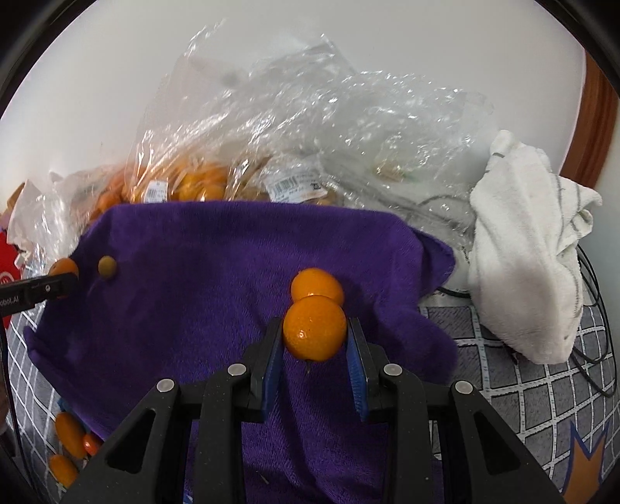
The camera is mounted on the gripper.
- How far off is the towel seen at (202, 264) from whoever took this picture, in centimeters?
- Roughly 19.2cm.
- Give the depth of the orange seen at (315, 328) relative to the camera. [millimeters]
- That's 100mm.
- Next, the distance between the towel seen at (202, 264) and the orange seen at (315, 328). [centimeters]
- approx 13.7cm
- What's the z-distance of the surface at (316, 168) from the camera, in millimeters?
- Close to 207mm.
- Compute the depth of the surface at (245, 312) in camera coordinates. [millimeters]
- It's roughly 163mm from the lens.
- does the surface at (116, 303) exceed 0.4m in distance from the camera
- no
